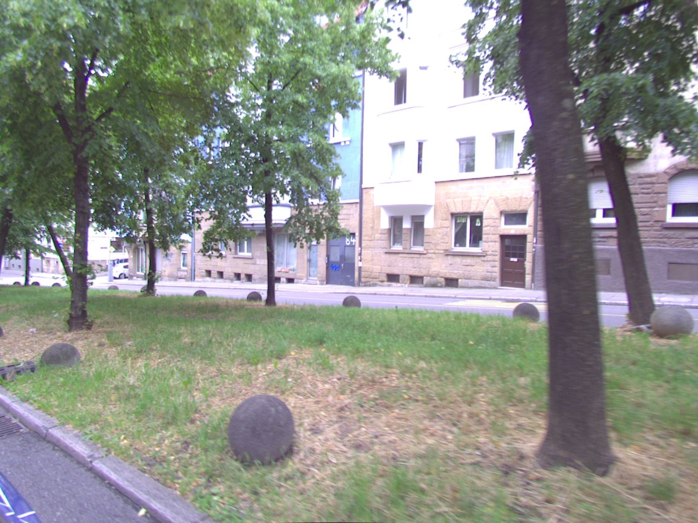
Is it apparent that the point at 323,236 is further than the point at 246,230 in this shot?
No

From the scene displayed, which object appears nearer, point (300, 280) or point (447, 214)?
point (447, 214)

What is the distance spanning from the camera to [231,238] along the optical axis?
41.6 feet

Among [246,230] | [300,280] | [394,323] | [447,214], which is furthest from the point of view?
[300,280]

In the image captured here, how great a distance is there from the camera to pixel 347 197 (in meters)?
23.0

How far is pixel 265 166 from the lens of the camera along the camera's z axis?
9.33 m

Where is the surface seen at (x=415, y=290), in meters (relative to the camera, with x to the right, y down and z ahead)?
(2.86, 1.22, 18.73)

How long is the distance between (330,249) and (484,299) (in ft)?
34.5

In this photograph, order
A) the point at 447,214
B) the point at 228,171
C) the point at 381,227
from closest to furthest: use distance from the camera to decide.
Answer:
the point at 228,171 → the point at 447,214 → the point at 381,227

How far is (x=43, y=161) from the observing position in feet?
27.3

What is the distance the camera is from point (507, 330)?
247 inches

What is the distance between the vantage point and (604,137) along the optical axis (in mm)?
6715

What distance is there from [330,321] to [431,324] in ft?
6.48

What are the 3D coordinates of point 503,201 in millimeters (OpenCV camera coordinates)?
(6247, -2364, 17805)

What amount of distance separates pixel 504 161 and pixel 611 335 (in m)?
13.9

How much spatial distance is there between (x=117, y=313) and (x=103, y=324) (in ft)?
5.14

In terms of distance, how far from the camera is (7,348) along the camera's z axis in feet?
24.2

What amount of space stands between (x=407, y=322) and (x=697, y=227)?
40.4ft

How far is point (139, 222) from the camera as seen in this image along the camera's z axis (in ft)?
57.8

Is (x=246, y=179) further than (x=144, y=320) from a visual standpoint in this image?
Yes

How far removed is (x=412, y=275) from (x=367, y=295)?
304 centimetres

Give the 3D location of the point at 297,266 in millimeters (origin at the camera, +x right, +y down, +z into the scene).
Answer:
(-3030, 323, 25425)

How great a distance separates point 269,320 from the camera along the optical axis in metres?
7.79
